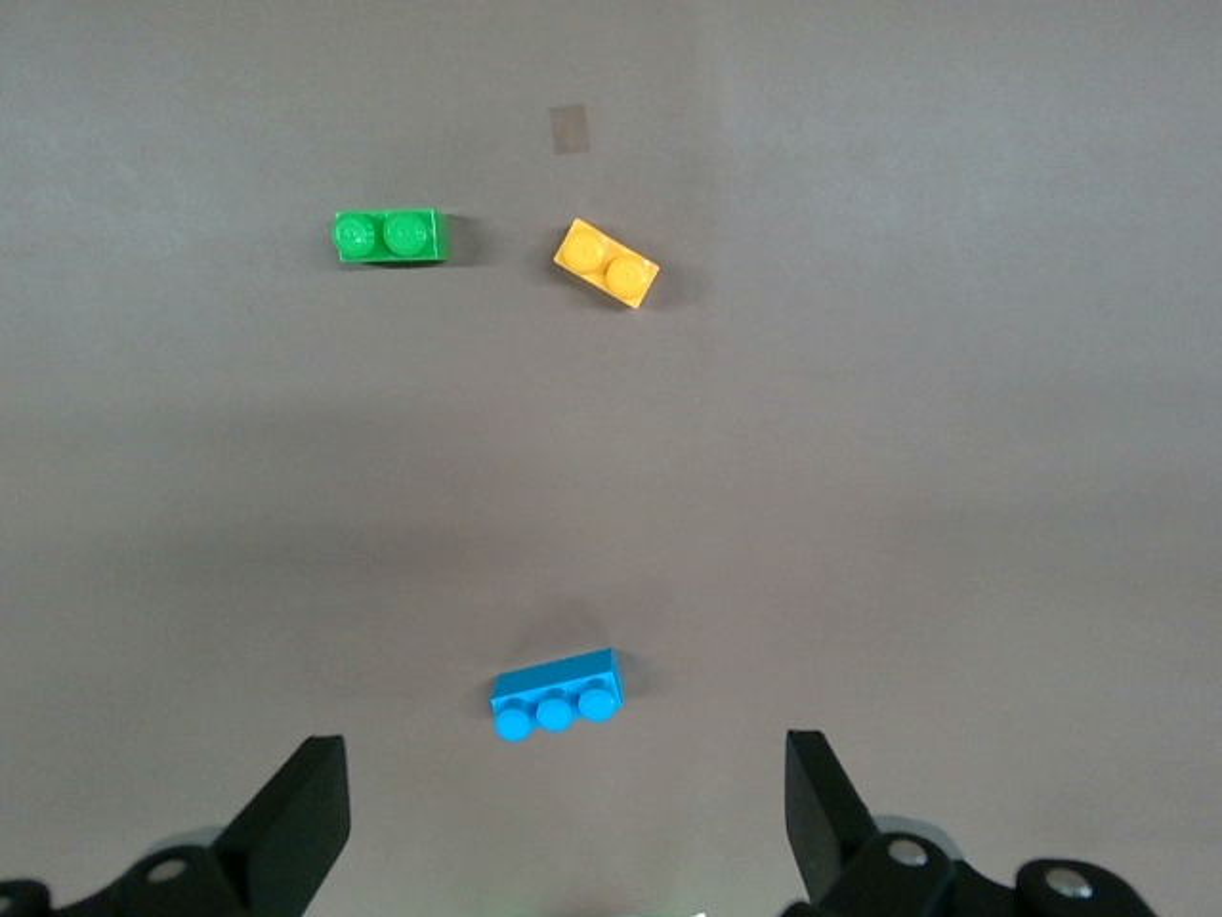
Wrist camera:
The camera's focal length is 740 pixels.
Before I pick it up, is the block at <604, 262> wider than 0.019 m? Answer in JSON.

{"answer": true}

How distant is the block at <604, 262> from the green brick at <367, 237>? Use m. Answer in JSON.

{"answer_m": 0.148}

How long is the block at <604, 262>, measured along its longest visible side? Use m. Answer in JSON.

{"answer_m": 0.061}

